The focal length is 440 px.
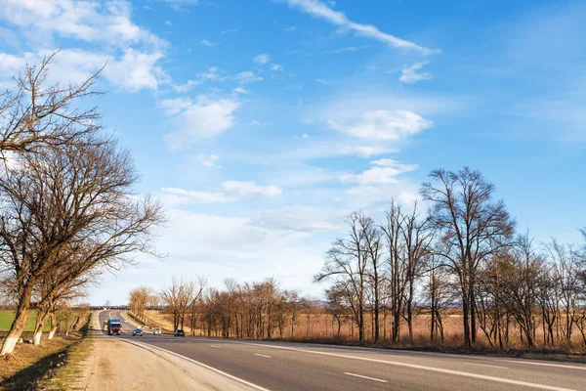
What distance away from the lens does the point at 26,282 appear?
22.0 meters

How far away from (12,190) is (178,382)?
46.0 ft

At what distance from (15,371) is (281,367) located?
1135 cm

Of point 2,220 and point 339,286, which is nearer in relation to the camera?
point 2,220

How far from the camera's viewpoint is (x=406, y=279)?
43062 millimetres

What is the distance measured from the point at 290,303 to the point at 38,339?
43400 millimetres

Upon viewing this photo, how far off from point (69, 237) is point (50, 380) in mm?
10314

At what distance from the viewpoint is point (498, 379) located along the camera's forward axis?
37.9 feet

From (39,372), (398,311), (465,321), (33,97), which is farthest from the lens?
(398,311)

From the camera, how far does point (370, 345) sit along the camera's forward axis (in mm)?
33719

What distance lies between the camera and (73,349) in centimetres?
2623

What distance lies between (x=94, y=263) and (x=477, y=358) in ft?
64.0

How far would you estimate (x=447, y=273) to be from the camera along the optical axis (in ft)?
108

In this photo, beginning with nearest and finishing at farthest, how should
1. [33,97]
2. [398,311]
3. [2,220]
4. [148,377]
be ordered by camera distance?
[33,97] → [148,377] → [2,220] → [398,311]

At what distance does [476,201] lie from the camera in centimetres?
3259

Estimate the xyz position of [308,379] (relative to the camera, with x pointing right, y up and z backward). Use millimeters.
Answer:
(429, -5212, -12359)

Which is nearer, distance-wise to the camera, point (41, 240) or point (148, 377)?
point (148, 377)

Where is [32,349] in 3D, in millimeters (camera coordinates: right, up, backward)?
(-17447, -10311, -29266)

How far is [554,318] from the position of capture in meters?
36.9

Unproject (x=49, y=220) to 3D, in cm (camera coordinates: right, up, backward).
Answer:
(-1203, -123, -2155)

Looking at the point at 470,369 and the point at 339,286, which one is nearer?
the point at 470,369

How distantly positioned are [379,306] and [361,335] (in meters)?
3.64

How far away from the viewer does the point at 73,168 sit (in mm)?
21984
